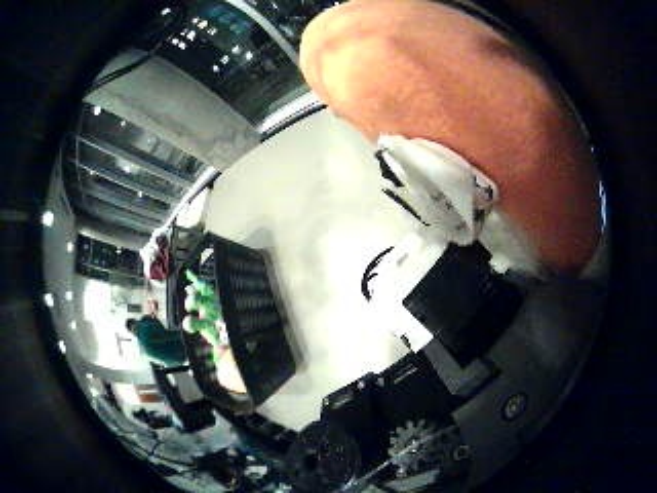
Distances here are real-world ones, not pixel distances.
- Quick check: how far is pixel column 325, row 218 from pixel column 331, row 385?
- approximately 33.8 cm
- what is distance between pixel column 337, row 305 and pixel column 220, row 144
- approximately 151.5 cm
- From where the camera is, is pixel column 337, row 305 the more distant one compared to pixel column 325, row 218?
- no
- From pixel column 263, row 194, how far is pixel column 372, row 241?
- approximately 33.9 cm
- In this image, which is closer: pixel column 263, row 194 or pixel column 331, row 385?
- pixel column 331, row 385
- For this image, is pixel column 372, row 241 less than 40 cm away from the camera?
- yes
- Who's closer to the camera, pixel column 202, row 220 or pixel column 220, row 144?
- pixel column 220, row 144
